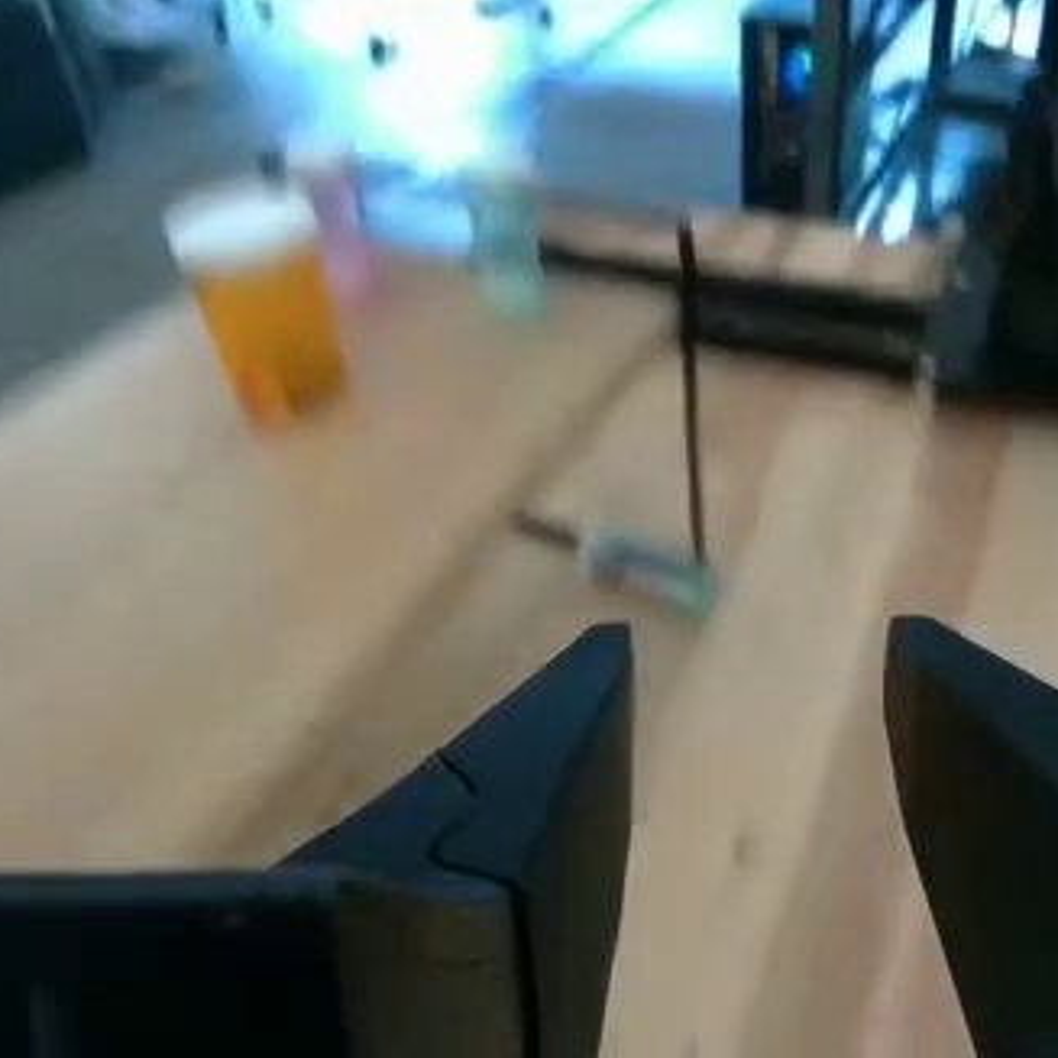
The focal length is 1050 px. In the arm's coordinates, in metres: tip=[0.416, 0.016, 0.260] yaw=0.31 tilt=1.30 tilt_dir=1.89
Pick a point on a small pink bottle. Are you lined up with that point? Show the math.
Small pink bottle: at (321, 163)
Where the gripper would land if lowered vertically: below the picture
Gap right in the picture ≈ -0.148 m
Gap up in the picture ≈ 0.331 m
Picture right, in the arm's axes = (cos(yaw), sin(yaw)) = (cos(0.31), sin(0.31)) = (0.952, 0.305)
Picture up, in the arm's axes = (-sin(yaw), cos(yaw)) = (-0.305, 0.952)
Move = gap right * picture right + gap up * picture up = -0.148 * (0.952, 0.305) + 0.331 * (-0.305, 0.952) = (-0.242, 0.270) m
Goal = tip + move = (0.416, 0.016) + (-0.242, 0.270) = (0.174, 0.286) m
Distance to move = sqrt((-0.242)^2 + 0.270^2) = 0.363 m
Lined up (within 0.02 m)? 0.363 >= 0.02, so no
